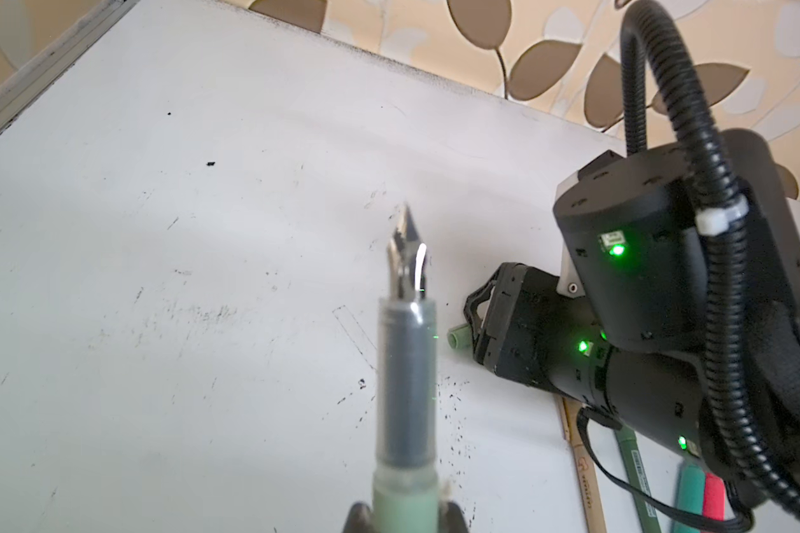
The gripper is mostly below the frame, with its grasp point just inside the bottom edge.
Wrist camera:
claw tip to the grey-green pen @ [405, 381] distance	4.2 cm
